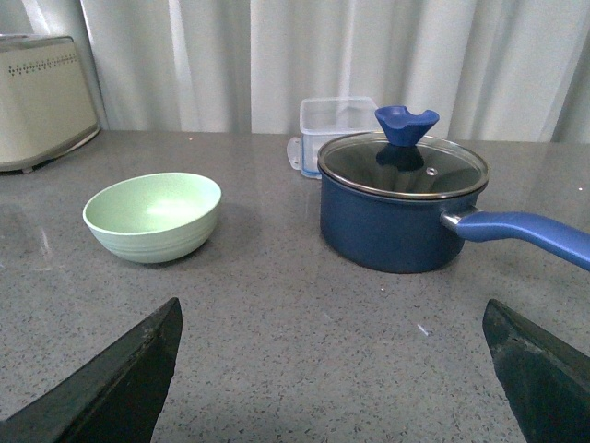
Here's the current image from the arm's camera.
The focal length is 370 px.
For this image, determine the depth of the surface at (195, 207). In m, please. It's roughly 0.423 meters from the lens.
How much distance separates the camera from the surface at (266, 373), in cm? Maybe 26.2 centimeters.
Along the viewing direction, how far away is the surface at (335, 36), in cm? Its depth is about 66.1 centimeters.
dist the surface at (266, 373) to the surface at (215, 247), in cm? About 17.1 centimeters.
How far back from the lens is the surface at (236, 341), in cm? 28.6 centimeters from the camera.
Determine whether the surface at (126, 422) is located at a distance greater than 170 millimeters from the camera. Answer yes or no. no
